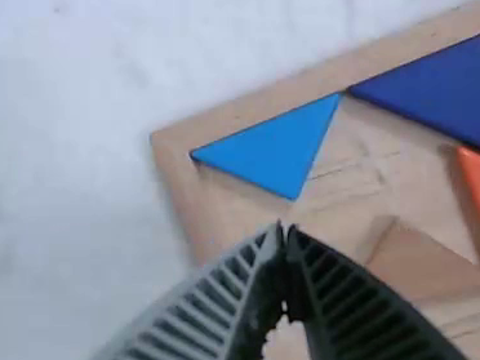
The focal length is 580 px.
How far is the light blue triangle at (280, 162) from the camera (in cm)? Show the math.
True span ≈ 2.3 cm
Edges: (264, 122), (295, 197)
Apparent span = √((295 - 264)² + (197 - 122)²) = 81 px
Depth = focal length × true span / apparent span = 580 × 2.3 / 81 = 16.5 cm
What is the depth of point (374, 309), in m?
0.10
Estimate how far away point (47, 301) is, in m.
0.18
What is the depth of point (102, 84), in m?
0.18
